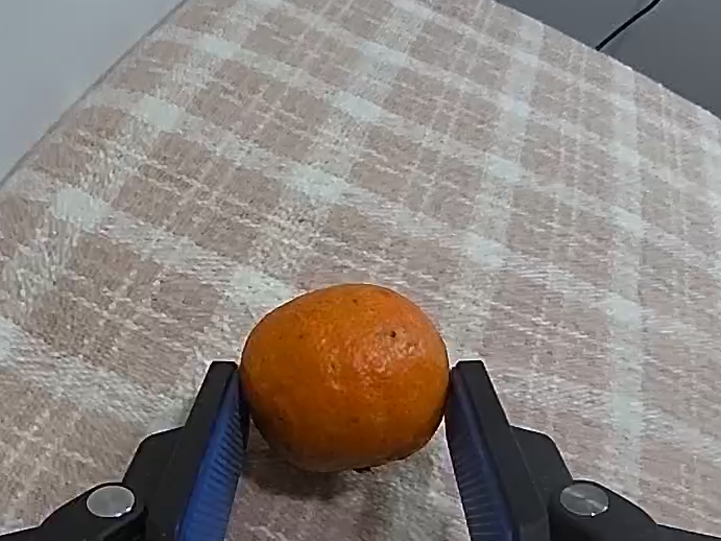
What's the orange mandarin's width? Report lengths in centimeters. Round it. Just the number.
4

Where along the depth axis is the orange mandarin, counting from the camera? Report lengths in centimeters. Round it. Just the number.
10

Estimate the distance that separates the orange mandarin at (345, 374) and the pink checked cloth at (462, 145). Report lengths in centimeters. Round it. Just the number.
12

